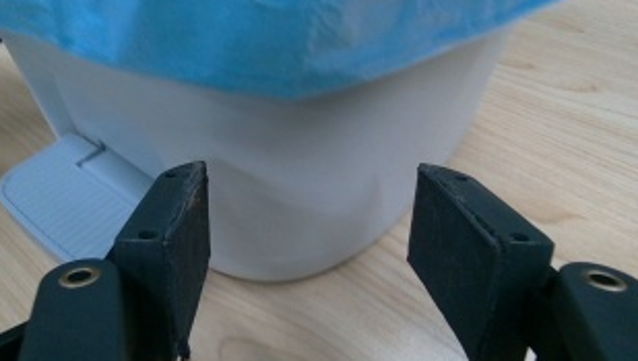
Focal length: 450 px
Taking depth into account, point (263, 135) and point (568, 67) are 219 millimetres apart.
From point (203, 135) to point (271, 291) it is 70 millimetres.
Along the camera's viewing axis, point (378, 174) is 148 millimetres out.
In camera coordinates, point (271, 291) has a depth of 160 millimetres.
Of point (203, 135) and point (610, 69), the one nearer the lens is point (203, 135).
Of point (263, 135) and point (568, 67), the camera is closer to point (263, 135).
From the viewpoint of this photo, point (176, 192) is 83 millimetres away.
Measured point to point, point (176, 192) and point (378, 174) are 80 millimetres apart.
